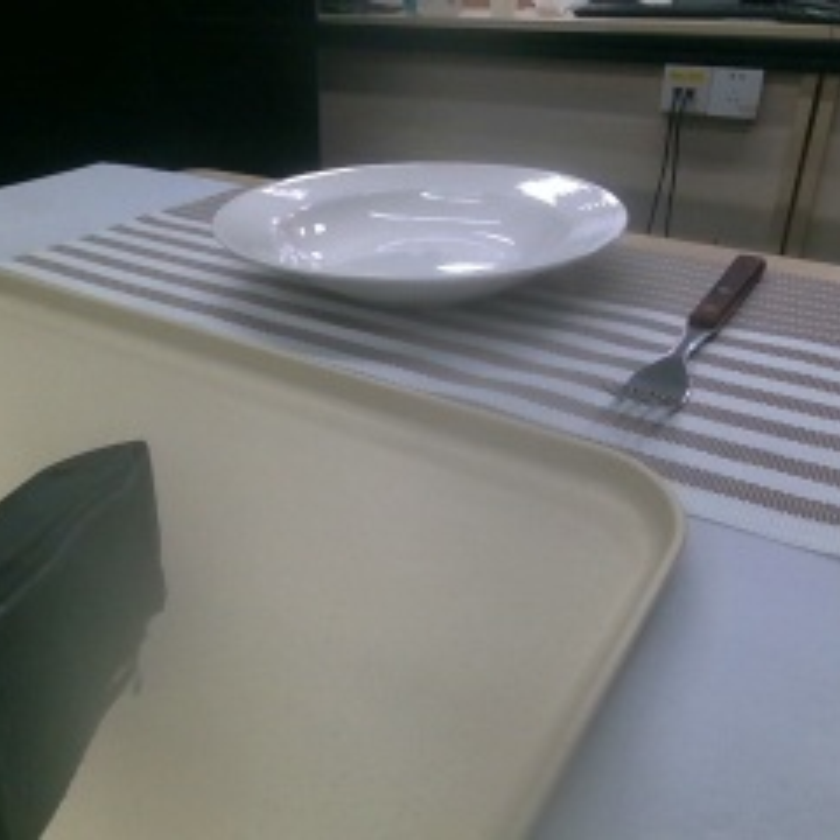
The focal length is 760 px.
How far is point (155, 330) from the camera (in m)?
0.326
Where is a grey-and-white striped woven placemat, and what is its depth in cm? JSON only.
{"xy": [761, 453], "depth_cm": 25.5}
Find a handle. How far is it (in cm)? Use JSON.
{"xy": [740, 278], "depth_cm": 37.3}
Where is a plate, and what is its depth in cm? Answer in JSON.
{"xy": [400, 232], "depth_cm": 44.7}
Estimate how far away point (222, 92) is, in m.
1.164
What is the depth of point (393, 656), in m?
0.178
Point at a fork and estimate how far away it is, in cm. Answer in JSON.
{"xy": [659, 386], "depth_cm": 29.5}
